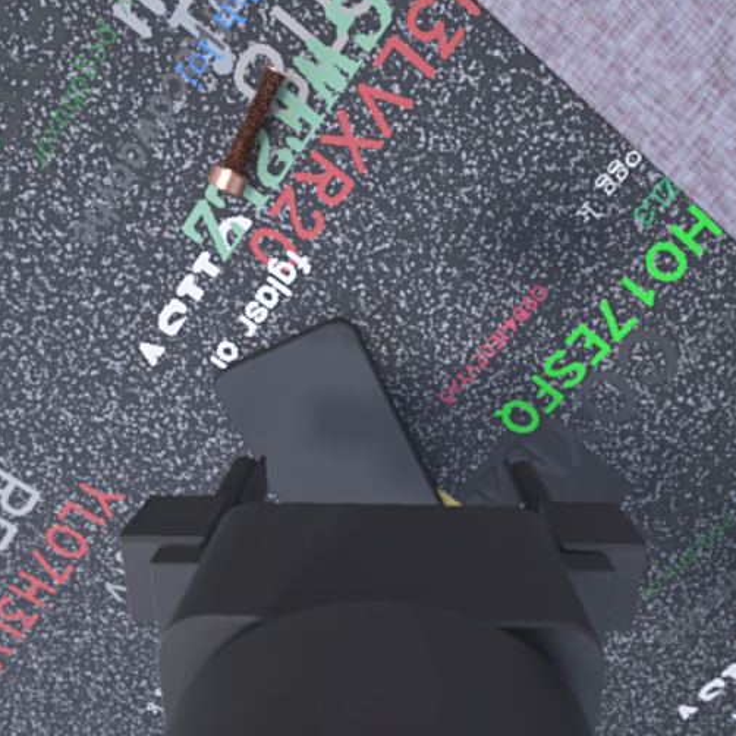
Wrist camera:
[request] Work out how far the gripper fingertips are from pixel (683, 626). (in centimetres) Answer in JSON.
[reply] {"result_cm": 24.8}
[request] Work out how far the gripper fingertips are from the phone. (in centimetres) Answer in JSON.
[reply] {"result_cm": 8.5}
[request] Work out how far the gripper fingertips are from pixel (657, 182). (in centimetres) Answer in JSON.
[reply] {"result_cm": 17.4}
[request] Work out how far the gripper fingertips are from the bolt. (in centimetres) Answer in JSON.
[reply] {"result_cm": 14.5}
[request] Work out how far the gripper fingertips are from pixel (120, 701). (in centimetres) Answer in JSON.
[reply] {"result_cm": 28.3}
